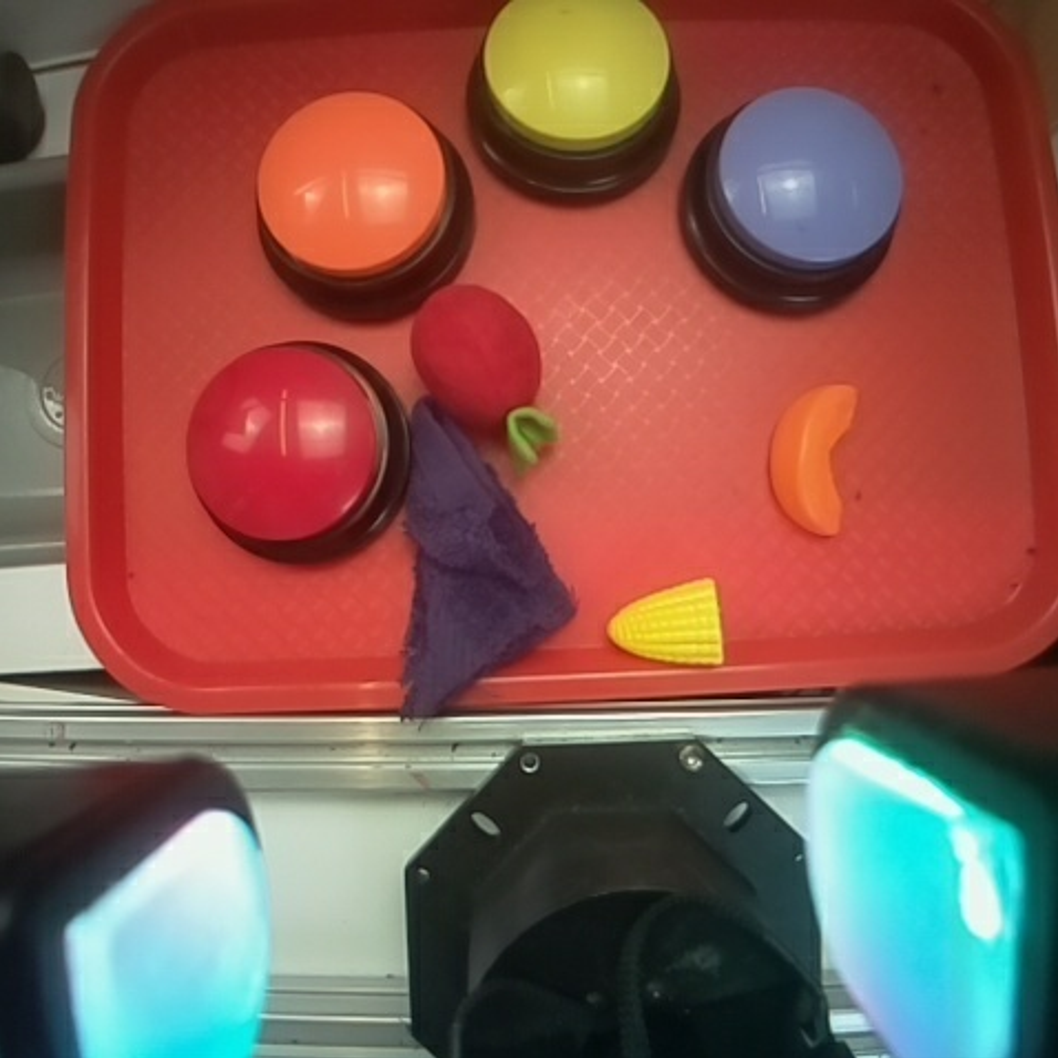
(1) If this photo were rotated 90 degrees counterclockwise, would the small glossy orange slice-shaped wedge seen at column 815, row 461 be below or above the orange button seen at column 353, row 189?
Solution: above
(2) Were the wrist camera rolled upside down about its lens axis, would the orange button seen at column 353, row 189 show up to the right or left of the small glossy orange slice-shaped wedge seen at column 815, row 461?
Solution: right
